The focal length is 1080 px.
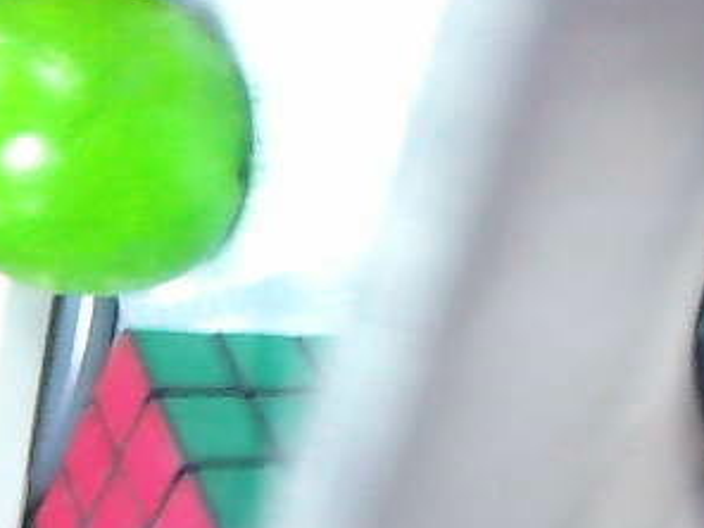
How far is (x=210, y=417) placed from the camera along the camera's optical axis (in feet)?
0.695

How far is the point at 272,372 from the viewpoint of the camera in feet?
0.753

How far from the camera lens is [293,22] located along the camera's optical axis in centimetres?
25.9

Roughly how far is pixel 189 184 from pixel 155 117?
0.057ft

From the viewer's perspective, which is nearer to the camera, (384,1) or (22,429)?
(384,1)

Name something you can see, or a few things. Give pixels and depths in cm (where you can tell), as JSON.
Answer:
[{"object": "case", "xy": [560, 298]}, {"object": "puzzle cube", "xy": [170, 512], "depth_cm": 19.7}, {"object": "green apple", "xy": [84, 129], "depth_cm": 25.6}]

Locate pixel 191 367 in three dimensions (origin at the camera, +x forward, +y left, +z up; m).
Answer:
(0.221, 0.031, -0.020)

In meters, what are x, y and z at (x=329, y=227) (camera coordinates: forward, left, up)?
(0.250, 0.005, 0.008)

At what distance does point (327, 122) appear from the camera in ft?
0.814

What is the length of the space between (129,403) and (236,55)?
0.106 metres

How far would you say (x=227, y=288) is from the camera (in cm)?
29.1

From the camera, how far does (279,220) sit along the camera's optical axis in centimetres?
26.7

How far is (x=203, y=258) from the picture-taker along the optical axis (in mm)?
289

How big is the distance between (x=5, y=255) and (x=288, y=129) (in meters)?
0.071

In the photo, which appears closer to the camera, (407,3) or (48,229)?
(407,3)

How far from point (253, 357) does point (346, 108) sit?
5.8 centimetres

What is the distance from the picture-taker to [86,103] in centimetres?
25.7

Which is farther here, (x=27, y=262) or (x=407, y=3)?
(x=27, y=262)
